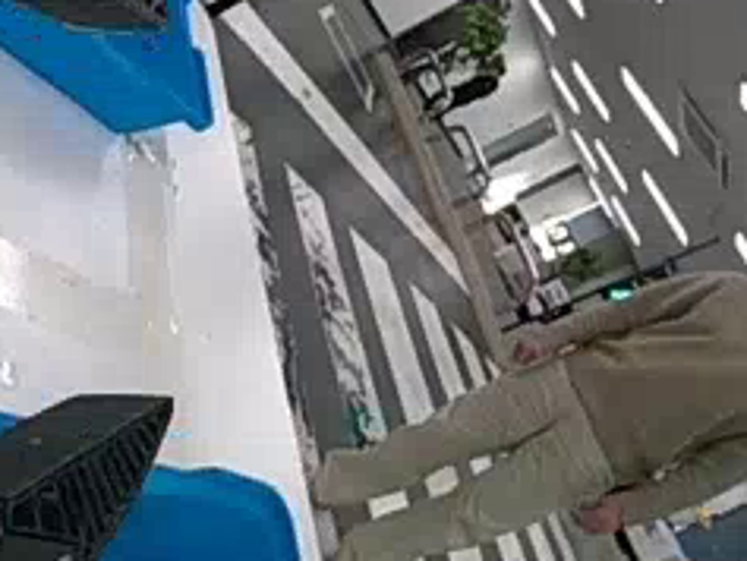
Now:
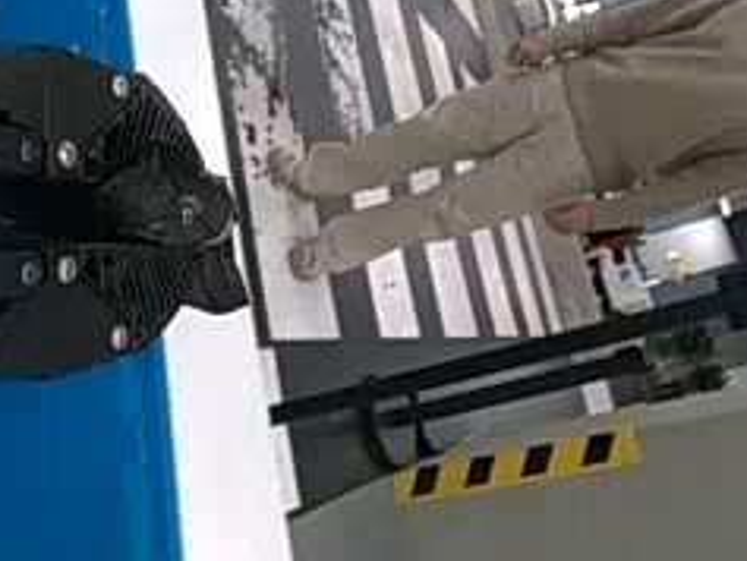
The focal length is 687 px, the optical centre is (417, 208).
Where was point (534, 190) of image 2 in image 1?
[557, 488]
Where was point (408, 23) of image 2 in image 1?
[402, 296]
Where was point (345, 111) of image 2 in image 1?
[352, 400]
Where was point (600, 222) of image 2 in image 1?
[630, 517]
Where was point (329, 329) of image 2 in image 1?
out of view
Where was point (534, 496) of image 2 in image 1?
out of view
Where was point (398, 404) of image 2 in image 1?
out of view
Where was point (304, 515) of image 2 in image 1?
out of view
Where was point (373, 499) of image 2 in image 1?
out of view
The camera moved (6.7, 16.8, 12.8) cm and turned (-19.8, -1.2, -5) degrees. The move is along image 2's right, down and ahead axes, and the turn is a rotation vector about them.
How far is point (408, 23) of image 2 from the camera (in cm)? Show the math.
Match in image 1: (402, 296)
Lens distortion: small
Corrected for the turn = (402, 296) rotated by (19.8, 1.2, 5) degrees = (419, 55)
Shift in y = 55 - 23 = 32 px
Pixels from centre = 55 - 208 = -153 px
Depth = (focal length * move down - pixels from centre * move ahead) / shift = (687 * 16.8 - (-153) * 12.8) / 32 = (11541.6 - (-1958.4)) / 32 = 13500 / 32 = 421.9 cm
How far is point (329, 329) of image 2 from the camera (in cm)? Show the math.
Match in image 1: out of view, so can't triangulate
Depth: about 217.2 cm
